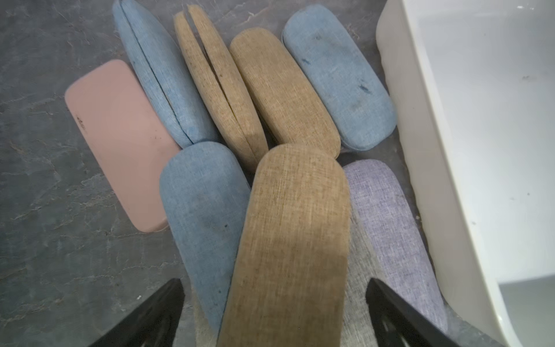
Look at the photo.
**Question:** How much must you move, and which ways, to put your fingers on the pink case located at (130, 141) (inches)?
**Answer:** 5.3 inches left, 1.3 inches up and 4.4 inches forward

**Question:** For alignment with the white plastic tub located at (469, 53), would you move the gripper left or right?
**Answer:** right

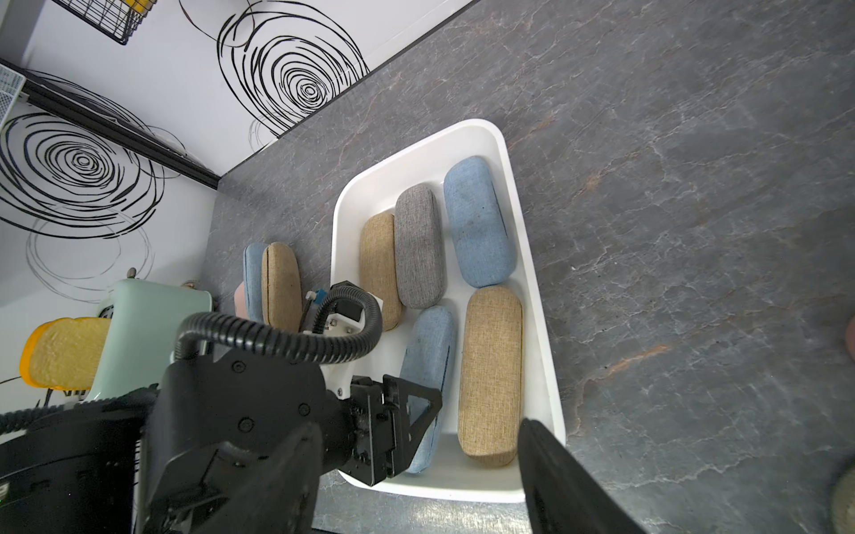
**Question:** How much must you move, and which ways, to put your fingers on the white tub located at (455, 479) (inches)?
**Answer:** 1.3 inches right, 7.6 inches down and 3.9 inches forward

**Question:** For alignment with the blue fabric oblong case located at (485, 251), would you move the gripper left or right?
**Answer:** right

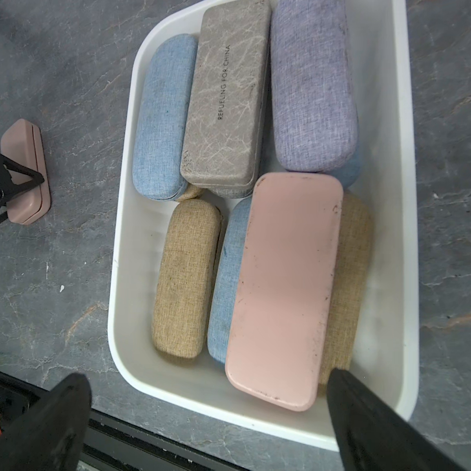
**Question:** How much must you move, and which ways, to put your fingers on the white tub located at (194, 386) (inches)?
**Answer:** 0.6 inches left, 5.2 inches down and 3.6 inches forward

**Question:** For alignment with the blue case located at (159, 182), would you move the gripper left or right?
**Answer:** left

